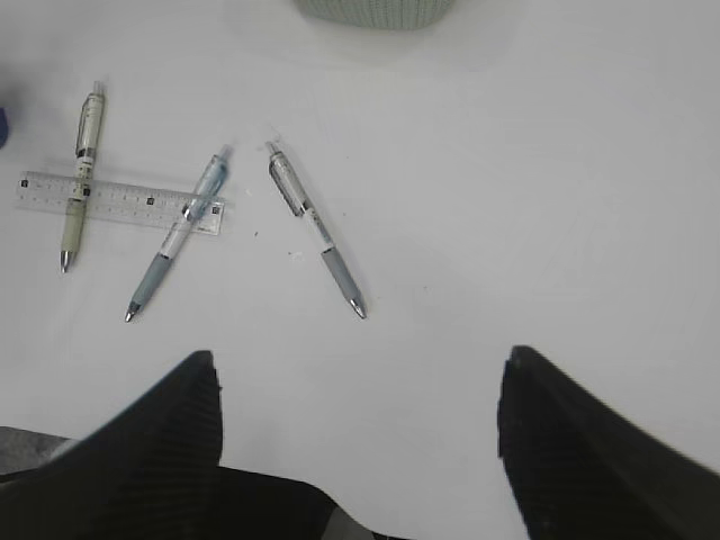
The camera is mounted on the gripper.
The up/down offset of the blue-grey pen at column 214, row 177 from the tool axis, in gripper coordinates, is 5 cm down.
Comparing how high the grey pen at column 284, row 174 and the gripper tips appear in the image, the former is higher.
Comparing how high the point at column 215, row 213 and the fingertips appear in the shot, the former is higher.
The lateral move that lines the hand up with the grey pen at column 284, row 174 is 5 cm to the left.
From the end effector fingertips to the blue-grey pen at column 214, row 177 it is 32 cm.
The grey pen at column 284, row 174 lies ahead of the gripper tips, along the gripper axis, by 30 cm.
